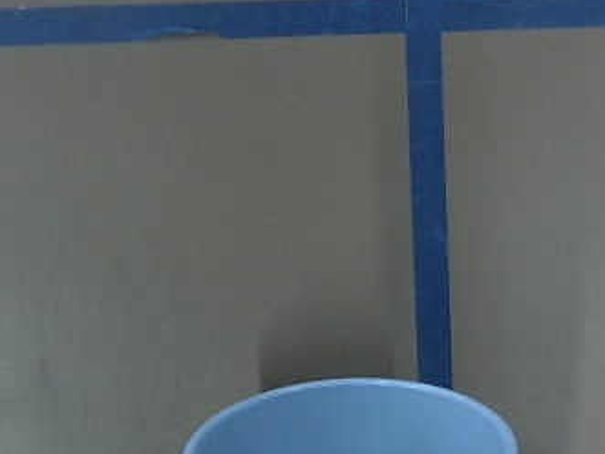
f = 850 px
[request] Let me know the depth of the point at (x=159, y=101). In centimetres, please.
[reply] 23.0 centimetres.
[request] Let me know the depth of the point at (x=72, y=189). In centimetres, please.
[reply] 23.1 centimetres.
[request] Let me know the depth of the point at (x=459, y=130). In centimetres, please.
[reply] 23.5 centimetres.
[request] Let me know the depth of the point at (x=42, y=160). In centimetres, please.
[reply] 23.0 centimetres.
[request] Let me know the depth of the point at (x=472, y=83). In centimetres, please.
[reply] 23.4 centimetres.
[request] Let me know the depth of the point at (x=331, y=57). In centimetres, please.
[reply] 23.1 centimetres.
